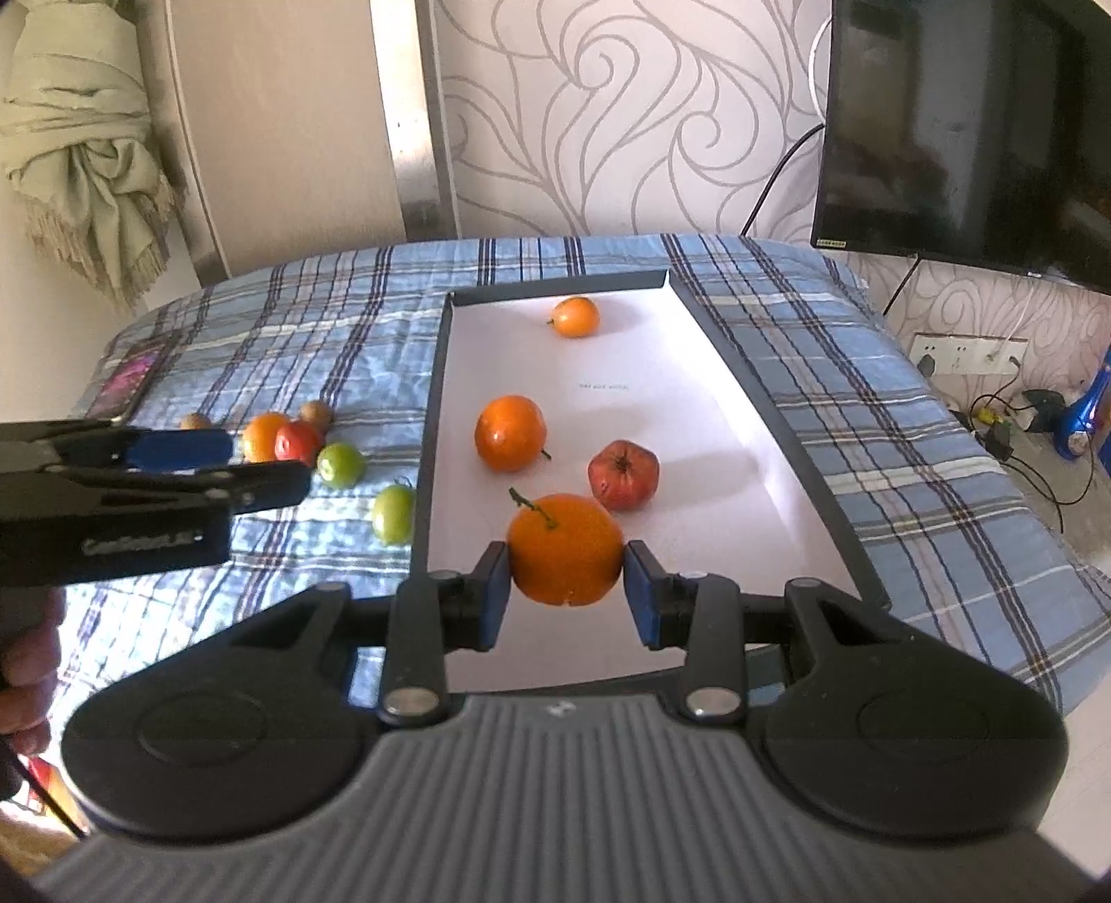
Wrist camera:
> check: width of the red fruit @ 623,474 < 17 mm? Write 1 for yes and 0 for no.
0
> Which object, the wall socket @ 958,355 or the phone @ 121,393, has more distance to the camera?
the wall socket
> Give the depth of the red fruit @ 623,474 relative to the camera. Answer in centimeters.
23.0 cm
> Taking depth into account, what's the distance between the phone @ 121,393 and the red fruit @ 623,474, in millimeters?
491 mm
